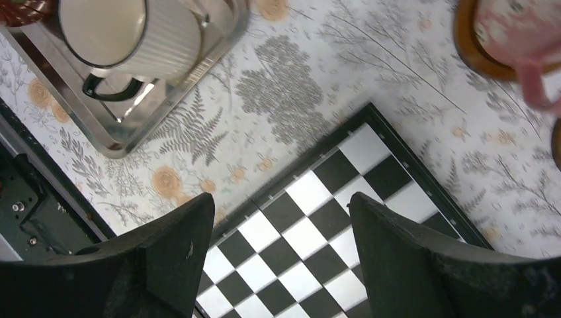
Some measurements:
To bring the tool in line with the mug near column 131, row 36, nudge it left.
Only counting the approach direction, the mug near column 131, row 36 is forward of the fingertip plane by 14.6 centimeters.
